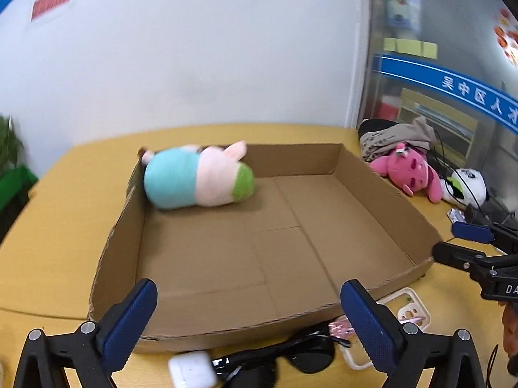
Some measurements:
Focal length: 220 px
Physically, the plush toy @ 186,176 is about 17 centimetres in length.
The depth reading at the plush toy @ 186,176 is 32 centimetres.
